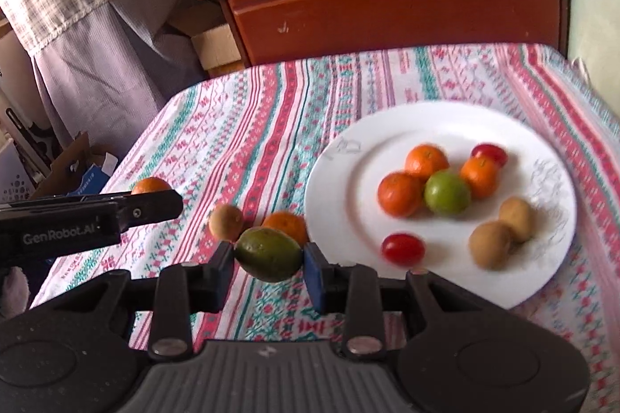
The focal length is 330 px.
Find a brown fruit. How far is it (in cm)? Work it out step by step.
Pixel: (225, 223)
Opposite edges: (213, 237), (239, 208)
Size in the image = √((239 − 213)² + (237 − 208)²) = 39 px
Real size ≈ 3.0 cm
Distance from the camera = focal length × real size ÷ size in the image = 330 × 3.0 ÷ 39 = 25.4 cm
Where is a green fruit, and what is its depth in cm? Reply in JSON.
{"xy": [447, 192], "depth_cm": 18.5}
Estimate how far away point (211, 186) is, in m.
0.309
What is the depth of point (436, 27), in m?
0.330
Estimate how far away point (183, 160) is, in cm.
36.5
